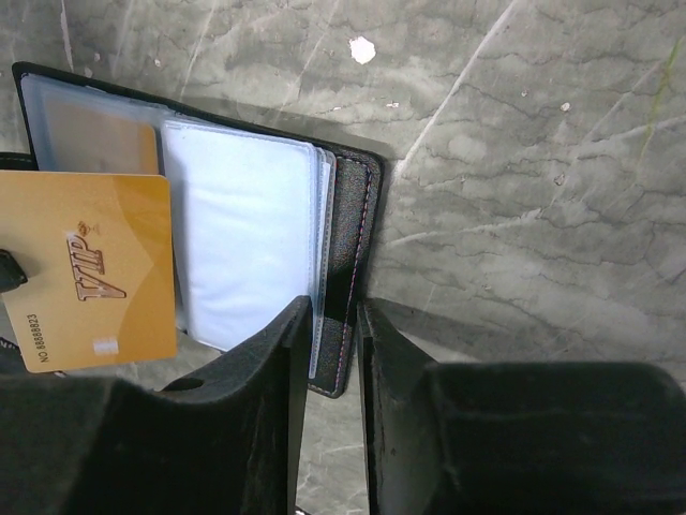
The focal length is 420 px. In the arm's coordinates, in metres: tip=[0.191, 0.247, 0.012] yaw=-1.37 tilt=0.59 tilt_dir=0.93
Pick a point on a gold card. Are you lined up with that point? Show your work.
Gold card: at (86, 268)
Going straight down, the gripper lands at: (342, 302)
Error right in the picture ≈ -0.081 m
Error up in the picture ≈ 0.012 m
Picture right, in the arm's axes = (cos(yaw), sin(yaw)) = (cos(-1.37), sin(-1.37)) = (0.199, -0.980)
Picture up, in the arm's axes = (-sin(yaw), cos(yaw)) = (0.980, 0.199)
Move = error right × picture right + error up × picture up = -0.081 × (0.199, -0.980) + 0.012 × (0.980, 0.199) = (-0.004, 0.082) m
Target = tip + move = (0.191, 0.247) + (-0.004, 0.082) = (0.187, 0.329) m
Length of the move = √((-0.004)² + 0.082²) = 0.082 m
Lined up (within 0.02 m)? 0.082 ≥ 0.02, so no
